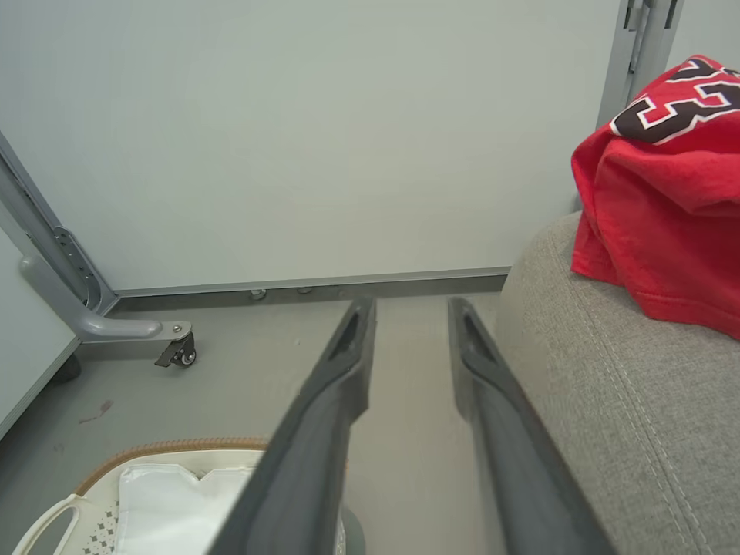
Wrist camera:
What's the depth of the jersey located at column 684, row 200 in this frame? 19.3 centimetres
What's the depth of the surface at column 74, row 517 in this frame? 40.5 centimetres
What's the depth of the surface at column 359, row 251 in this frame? 73.6 centimetres
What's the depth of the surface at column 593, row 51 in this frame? 49.7 centimetres
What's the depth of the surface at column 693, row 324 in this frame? 22.3 centimetres
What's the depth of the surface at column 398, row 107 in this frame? 56.9 centimetres
